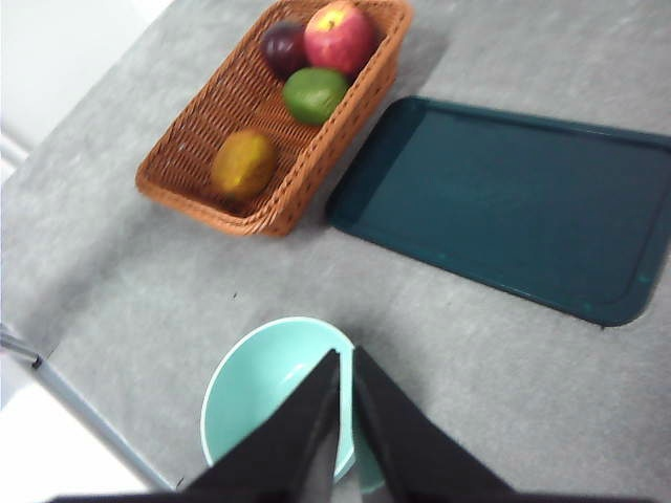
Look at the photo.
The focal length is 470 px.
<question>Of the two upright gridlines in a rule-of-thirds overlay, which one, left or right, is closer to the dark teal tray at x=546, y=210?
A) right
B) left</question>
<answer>A)</answer>
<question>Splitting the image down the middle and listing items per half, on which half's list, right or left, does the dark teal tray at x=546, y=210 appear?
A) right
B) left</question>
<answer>A)</answer>
